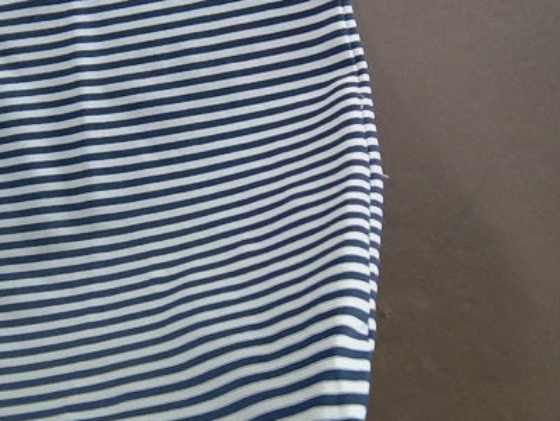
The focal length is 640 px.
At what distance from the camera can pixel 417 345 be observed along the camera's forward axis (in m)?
0.241

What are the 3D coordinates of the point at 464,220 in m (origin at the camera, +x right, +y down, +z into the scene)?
(0.069, 0.004, 0.243)

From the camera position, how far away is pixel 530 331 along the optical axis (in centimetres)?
23.6

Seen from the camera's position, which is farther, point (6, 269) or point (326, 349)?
point (6, 269)

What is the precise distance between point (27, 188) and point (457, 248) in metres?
0.168

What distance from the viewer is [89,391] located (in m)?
0.225

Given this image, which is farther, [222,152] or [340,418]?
[222,152]

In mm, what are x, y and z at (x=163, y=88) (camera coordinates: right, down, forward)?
(-47, -49, 258)

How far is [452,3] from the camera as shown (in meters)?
0.252

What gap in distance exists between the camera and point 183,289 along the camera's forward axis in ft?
0.770

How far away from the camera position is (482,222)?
242 mm

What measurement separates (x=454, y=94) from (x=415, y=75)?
1.7 cm

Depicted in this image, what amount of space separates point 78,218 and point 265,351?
0.094m

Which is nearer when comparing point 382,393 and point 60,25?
point 382,393

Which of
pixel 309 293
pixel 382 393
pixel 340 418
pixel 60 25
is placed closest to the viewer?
pixel 340 418

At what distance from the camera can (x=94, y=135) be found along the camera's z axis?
0.254 m

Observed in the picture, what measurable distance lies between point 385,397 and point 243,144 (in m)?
0.110

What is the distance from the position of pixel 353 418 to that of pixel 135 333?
86mm

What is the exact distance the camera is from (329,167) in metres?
0.236

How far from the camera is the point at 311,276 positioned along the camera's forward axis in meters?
0.220

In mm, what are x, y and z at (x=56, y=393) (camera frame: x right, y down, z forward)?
(-79, 65, 228)

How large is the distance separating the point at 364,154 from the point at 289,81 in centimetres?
4.5

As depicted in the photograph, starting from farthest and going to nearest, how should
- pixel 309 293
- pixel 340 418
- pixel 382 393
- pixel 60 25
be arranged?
pixel 60 25, pixel 382 393, pixel 309 293, pixel 340 418
